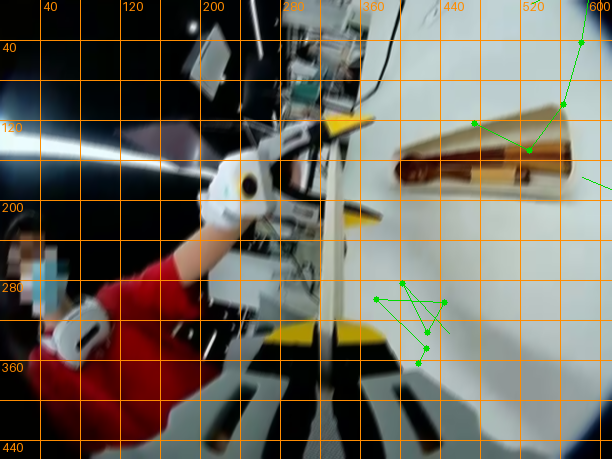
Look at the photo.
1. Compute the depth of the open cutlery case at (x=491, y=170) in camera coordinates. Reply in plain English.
Close to 0.4 feet.
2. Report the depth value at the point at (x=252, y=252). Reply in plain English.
17.3 feet or so.
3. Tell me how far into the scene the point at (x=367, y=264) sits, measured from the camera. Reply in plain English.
Estimated at 1.2 feet.
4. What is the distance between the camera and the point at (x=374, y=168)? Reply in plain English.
I'd estimate 1.3 feet.
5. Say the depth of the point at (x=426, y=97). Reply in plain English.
It's about 0.7 feet away.
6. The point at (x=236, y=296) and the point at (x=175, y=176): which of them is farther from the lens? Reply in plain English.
The point at (x=236, y=296) is further away.
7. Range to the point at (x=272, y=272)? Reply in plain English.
Close to 16.5 feet.
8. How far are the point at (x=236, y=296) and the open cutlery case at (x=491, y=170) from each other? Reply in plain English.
About 17.3 feet, straight-line.
